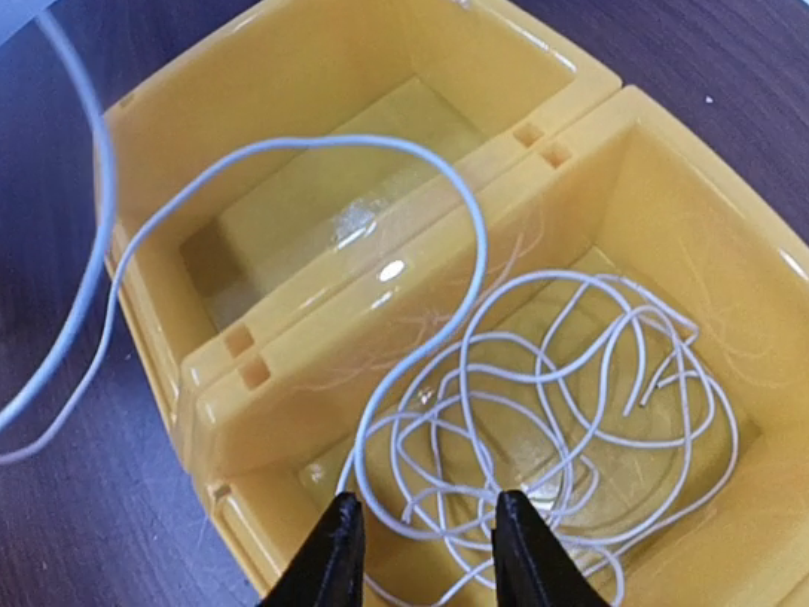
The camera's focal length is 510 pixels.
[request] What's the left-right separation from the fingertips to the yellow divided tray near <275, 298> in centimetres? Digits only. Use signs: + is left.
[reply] 3.6
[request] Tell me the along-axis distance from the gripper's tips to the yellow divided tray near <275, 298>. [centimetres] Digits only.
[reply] 4.0
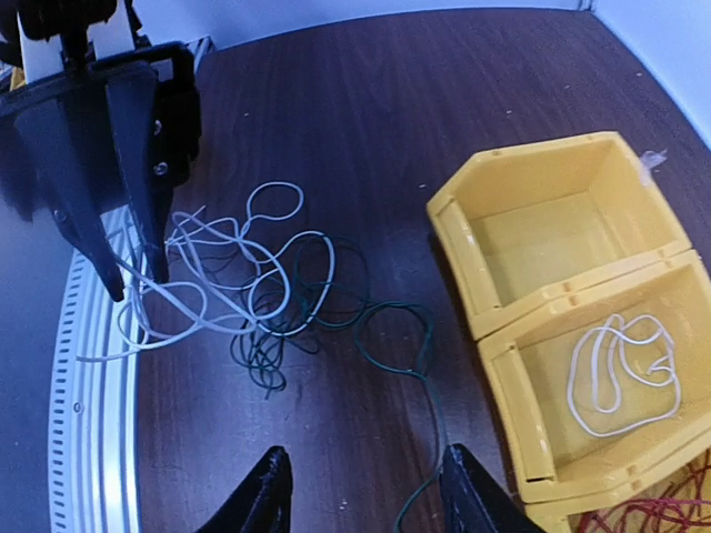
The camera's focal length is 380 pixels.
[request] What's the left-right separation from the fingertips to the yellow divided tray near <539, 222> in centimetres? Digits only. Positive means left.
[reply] -16.0
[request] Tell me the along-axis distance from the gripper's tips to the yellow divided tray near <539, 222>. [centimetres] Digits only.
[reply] 24.3
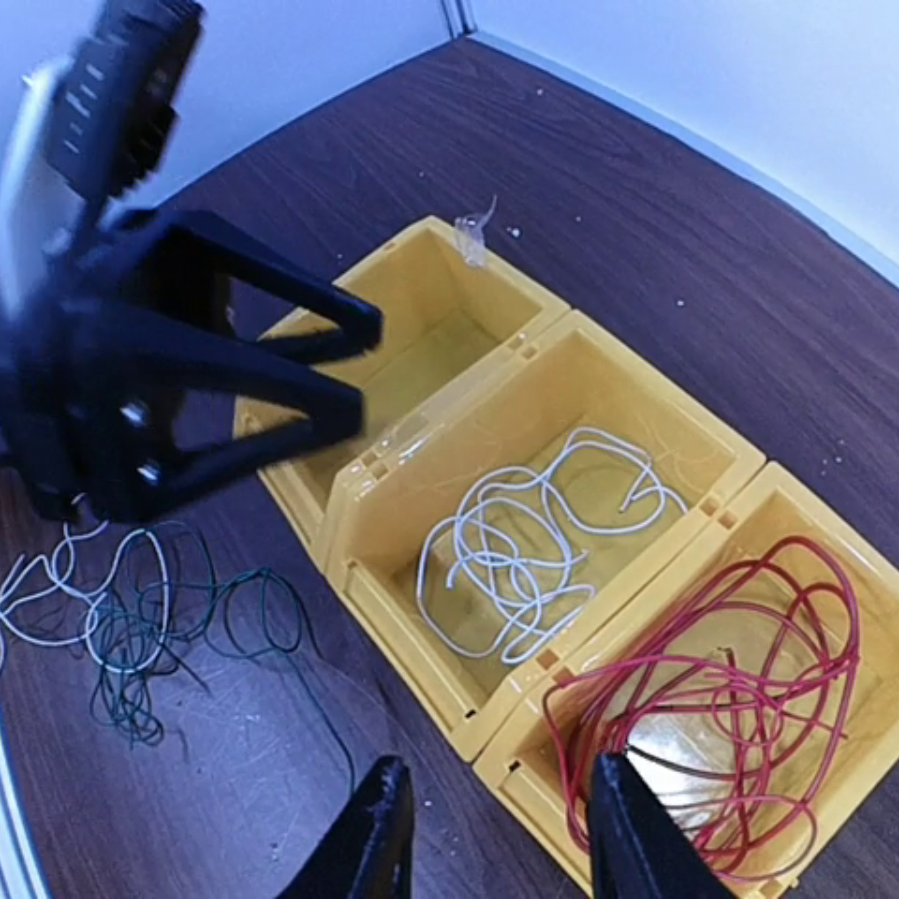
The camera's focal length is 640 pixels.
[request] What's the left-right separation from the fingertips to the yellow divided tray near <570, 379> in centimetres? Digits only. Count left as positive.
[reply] -3.8
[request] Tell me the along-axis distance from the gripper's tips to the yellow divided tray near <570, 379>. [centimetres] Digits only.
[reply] 24.8
